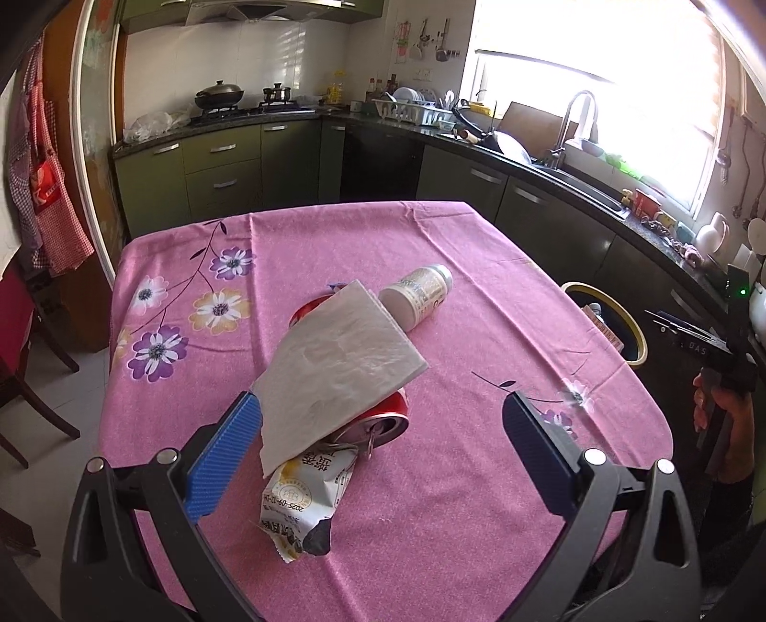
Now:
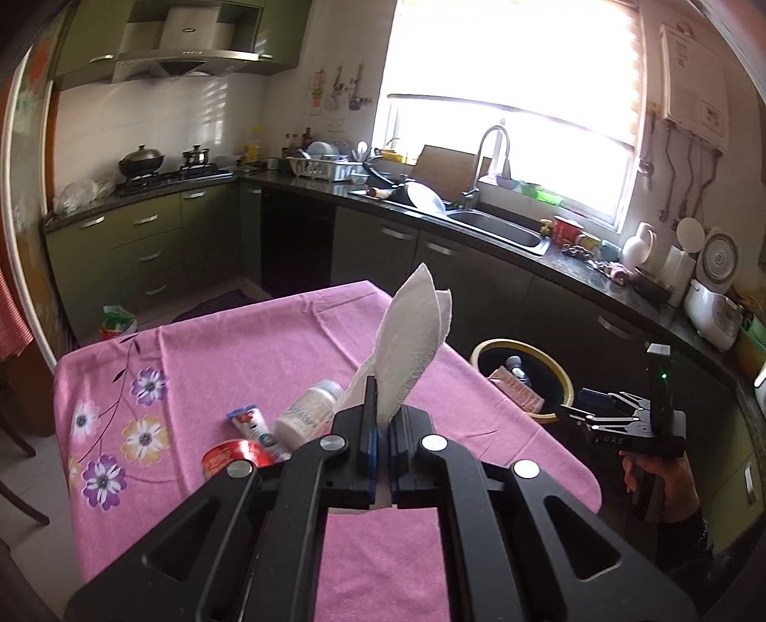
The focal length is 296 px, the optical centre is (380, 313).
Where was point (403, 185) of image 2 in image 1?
[492, 134]
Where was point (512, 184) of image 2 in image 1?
[598, 151]
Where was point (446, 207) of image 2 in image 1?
[533, 162]
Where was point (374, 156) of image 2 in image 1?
[461, 106]
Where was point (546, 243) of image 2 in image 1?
[627, 212]
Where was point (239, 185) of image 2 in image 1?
[322, 122]
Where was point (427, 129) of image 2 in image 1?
[514, 87]
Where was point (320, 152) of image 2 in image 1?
[406, 97]
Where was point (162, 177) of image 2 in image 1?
[241, 111]
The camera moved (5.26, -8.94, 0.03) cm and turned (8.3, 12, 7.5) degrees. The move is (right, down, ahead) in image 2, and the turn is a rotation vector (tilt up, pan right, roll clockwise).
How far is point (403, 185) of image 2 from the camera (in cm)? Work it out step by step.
Match in image 1: (492, 134)
Lens distortion: too large to triangulate
Depth ≈ 116.2 cm
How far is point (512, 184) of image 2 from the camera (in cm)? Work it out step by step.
Match in image 1: (598, 151)
Lens distortion: too large to triangulate
Depth ≈ 122.7 cm
